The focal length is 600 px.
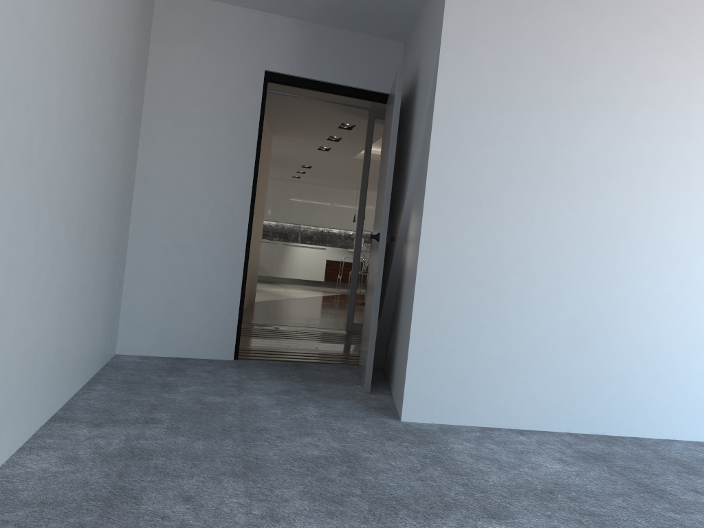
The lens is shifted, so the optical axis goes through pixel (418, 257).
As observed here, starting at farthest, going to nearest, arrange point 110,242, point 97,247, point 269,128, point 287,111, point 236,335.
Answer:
1. point 269,128
2. point 287,111
3. point 236,335
4. point 110,242
5. point 97,247

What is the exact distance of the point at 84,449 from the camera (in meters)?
2.26

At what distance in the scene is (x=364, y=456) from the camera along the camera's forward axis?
2.53m

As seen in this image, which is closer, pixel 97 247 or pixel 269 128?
pixel 97 247

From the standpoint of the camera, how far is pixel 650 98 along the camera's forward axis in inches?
131

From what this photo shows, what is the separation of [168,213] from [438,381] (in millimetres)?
2292

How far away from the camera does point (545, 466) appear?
2651mm

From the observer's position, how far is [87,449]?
2273mm

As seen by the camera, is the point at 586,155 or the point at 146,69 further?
the point at 146,69

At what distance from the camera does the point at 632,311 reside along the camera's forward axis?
3.33 metres

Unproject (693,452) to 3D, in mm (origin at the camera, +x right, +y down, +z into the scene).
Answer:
(1431, 1011, 3153)

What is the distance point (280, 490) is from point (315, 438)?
62cm

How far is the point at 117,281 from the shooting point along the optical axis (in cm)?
387

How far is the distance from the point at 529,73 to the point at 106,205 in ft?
7.83

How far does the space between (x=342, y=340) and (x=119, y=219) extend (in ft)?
8.78

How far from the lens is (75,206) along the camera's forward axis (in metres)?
2.64

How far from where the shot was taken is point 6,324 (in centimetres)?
194

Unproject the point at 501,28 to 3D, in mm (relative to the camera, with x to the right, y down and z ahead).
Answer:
(442, -1218, 3211)

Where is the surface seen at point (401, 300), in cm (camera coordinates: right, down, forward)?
(-10, 26, 376)

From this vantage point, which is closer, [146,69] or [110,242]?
[110,242]

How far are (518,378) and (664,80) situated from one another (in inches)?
72.0

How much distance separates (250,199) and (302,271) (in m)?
10.4

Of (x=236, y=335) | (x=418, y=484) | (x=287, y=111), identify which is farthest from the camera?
(x=287, y=111)
